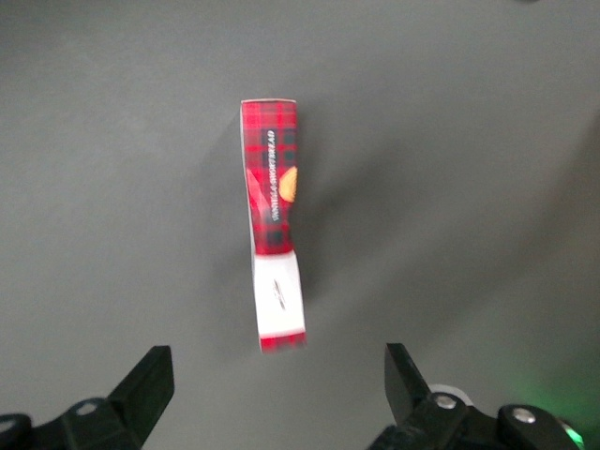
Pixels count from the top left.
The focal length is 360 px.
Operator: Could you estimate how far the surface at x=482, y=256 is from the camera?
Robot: 18.0in
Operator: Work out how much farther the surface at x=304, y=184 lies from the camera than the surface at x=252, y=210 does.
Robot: 3.7in
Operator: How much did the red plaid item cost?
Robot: The photo can't tell me what it cost.
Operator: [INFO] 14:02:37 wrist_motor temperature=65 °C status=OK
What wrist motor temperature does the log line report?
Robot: 65 °C
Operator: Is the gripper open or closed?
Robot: The gripper is open, with its two fingers spread wide apart.
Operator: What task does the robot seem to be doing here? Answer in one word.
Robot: Grasping
